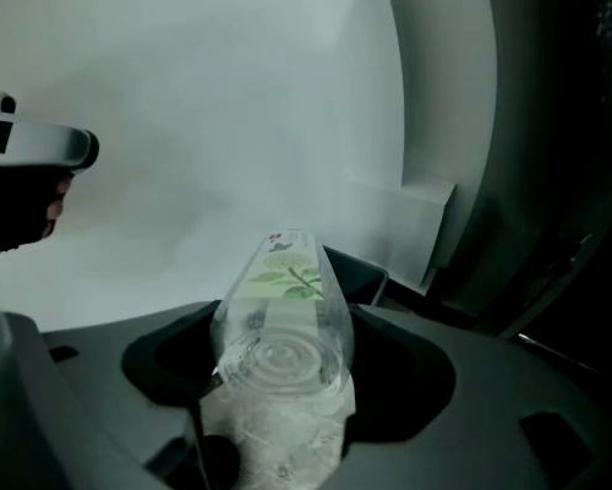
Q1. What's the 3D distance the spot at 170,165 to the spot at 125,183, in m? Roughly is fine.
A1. 0.07 m

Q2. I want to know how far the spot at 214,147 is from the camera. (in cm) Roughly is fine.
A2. 23 cm

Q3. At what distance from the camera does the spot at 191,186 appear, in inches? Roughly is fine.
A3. 9 in

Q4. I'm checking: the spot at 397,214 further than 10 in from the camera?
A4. yes

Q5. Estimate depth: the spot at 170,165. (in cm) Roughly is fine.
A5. 20 cm

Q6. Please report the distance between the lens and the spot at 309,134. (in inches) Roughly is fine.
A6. 13 in

